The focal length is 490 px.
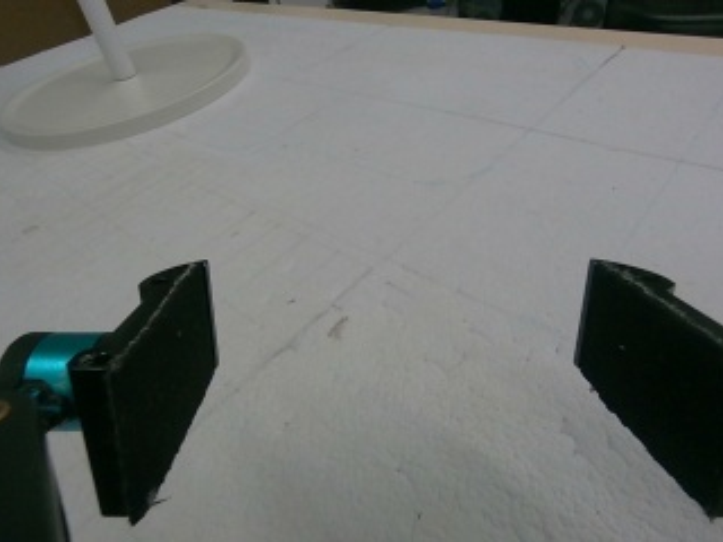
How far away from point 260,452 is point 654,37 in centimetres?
35.8

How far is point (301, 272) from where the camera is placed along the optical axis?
0.202m

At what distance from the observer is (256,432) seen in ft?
0.490

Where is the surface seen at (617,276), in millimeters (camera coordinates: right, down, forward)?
(45, 1, 88)

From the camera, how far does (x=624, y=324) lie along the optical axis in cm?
8.6

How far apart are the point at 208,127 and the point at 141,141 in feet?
0.157

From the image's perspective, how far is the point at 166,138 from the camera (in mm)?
327

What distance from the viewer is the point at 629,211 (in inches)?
7.95

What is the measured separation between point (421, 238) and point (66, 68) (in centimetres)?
44.6

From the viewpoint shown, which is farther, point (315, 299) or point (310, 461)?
point (315, 299)

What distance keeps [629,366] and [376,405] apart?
0.266 feet

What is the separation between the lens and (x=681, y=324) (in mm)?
74

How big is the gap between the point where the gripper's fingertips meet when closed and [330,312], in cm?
7.3

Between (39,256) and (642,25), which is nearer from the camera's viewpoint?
(39,256)

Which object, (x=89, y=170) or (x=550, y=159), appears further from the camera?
(x=89, y=170)

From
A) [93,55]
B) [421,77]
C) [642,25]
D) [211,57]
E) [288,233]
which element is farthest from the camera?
[642,25]

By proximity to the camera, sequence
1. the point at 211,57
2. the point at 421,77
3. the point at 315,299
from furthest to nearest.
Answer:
the point at 211,57, the point at 421,77, the point at 315,299

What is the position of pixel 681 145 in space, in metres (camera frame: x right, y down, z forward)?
(0.149, -0.058, 0.232)

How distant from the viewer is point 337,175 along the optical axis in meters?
0.257

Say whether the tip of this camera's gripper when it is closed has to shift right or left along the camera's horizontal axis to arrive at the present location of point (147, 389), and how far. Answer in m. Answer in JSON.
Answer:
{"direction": "left", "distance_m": 0.037}

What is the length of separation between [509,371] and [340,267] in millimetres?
80

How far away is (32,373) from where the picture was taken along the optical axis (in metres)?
0.070

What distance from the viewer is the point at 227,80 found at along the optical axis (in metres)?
0.375

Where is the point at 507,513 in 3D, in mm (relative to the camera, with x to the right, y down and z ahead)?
(36, 60, 123)

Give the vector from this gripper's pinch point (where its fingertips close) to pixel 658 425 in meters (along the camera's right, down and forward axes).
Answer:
(0.042, 0.018, -0.033)

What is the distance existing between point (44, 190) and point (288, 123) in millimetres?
157

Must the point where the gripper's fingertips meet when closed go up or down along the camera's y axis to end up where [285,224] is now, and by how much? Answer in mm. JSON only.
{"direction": "up", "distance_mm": 28}
